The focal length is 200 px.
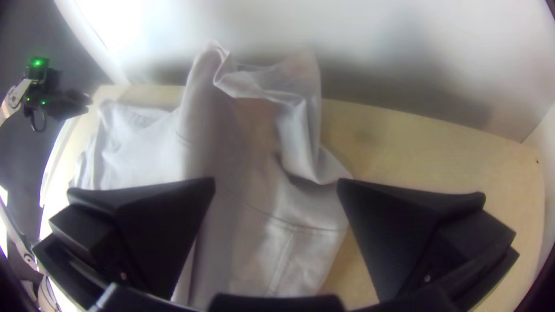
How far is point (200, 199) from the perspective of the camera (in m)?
0.09

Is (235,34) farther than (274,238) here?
Yes

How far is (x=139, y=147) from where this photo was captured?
249 mm

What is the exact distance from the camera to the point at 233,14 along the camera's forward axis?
0.38 metres

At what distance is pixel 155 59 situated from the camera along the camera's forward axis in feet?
2.15

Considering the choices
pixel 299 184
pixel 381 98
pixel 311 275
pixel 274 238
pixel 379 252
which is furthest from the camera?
pixel 381 98

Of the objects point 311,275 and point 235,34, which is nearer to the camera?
point 311,275

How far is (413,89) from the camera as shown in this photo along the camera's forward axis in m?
0.36

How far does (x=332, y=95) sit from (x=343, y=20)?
0.21m

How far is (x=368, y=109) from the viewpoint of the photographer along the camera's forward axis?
0.617 feet

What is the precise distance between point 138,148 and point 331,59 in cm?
40.1

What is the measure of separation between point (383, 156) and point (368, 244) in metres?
0.11

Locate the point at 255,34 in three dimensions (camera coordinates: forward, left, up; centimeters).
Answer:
(41.1, 5.2, 22.3)

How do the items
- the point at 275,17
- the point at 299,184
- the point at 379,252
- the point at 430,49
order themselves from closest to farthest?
the point at 379,252, the point at 299,184, the point at 430,49, the point at 275,17

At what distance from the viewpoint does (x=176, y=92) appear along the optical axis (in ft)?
0.96

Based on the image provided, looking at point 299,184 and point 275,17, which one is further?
point 275,17

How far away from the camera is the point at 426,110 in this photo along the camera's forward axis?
38.2cm

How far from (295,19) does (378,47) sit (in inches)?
6.71

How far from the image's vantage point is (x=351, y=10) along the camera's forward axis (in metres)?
0.28

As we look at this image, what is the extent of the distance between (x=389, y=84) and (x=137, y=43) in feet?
2.90

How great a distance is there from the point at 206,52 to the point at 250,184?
4.70 inches

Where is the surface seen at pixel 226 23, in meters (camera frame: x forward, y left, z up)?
(0.407, 0.120, 0.256)

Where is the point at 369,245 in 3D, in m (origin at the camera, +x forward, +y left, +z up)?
(0.071, -0.040, -0.050)
